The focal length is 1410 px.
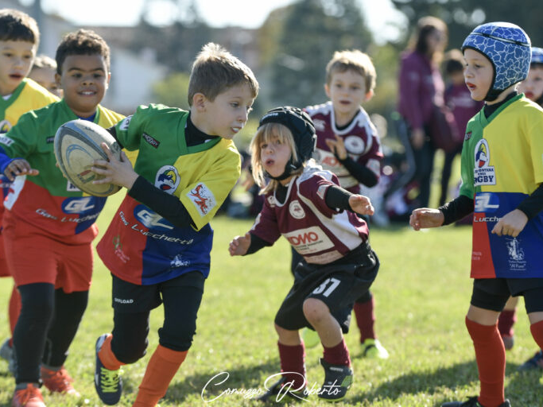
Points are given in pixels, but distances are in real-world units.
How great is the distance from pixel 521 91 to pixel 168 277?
3.44 meters

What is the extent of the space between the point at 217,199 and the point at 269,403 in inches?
68.0

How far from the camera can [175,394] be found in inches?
354

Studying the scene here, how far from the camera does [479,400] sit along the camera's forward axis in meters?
8.01

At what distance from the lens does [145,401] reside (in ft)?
24.7

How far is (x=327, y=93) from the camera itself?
1127 centimetres

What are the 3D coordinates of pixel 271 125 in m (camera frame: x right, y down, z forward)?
(0.00, -0.46, 8.37)

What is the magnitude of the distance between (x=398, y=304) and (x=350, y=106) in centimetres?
410

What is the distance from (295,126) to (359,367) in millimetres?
2402

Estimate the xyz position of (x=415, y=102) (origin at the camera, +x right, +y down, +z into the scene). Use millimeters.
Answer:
(2098, -1466, 20563)

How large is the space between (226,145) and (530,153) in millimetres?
1677

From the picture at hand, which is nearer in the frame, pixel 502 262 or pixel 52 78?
pixel 502 262

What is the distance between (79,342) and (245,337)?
1.44 m

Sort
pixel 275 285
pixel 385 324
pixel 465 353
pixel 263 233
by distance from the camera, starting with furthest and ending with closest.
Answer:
pixel 275 285
pixel 385 324
pixel 465 353
pixel 263 233

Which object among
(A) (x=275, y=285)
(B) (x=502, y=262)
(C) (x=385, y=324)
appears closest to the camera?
(B) (x=502, y=262)

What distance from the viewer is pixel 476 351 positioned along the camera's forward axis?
26.0 ft

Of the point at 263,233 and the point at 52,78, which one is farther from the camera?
the point at 52,78

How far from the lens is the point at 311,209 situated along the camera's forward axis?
8227mm

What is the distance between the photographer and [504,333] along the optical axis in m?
10.9

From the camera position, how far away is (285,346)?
28.5ft

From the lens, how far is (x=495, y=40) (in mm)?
7590

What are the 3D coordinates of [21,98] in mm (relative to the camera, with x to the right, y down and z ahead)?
(-1785, -751, 10054)

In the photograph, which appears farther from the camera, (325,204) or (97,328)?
(97,328)
